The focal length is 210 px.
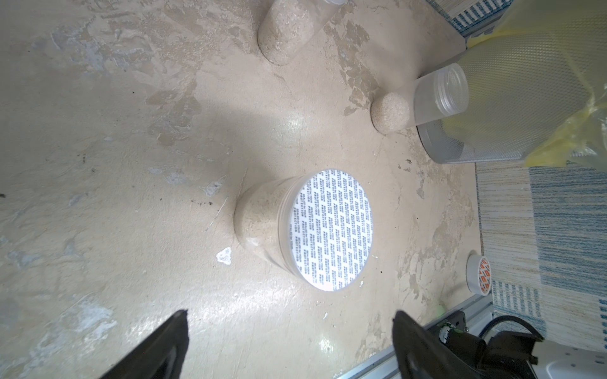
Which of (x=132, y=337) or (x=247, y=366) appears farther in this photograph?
(x=247, y=366)

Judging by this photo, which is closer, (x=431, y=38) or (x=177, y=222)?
(x=177, y=222)

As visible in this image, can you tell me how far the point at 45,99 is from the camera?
0.525 ft

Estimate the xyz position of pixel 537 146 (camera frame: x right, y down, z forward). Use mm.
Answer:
(373, -54, 324)

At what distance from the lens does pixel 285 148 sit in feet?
0.870

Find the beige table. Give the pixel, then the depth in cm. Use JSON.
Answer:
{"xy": [98, 147], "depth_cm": 17.5}

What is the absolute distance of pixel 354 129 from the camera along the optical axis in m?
0.332

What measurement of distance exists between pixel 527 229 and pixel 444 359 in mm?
743

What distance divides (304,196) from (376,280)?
285 mm

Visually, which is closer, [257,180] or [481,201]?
[257,180]

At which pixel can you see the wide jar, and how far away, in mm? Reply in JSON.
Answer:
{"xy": [259, 230], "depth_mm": 176}

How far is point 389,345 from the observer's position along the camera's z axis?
0.365 metres

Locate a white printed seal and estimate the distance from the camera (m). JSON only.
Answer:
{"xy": [331, 230], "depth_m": 0.151}

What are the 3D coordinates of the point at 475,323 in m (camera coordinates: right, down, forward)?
(0.456, 0.329, 0.533)

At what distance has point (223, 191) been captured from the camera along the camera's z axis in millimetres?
226

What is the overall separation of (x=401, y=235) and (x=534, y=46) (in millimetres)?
317

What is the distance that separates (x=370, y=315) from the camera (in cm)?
34.3

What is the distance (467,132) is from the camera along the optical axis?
39.0cm

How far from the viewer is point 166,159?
200 millimetres

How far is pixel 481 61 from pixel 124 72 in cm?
49.9
